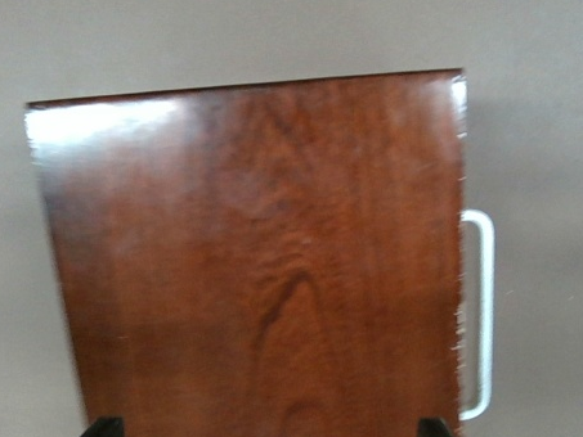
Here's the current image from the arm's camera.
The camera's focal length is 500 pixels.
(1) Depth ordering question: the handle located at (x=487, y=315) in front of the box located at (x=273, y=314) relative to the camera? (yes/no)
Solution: No.
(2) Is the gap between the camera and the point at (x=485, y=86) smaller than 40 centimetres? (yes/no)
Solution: No.
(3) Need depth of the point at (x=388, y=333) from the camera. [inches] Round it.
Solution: 12
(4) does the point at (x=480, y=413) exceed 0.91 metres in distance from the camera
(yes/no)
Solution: No.
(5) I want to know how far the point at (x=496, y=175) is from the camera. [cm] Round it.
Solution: 50
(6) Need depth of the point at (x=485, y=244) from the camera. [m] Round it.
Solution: 0.51
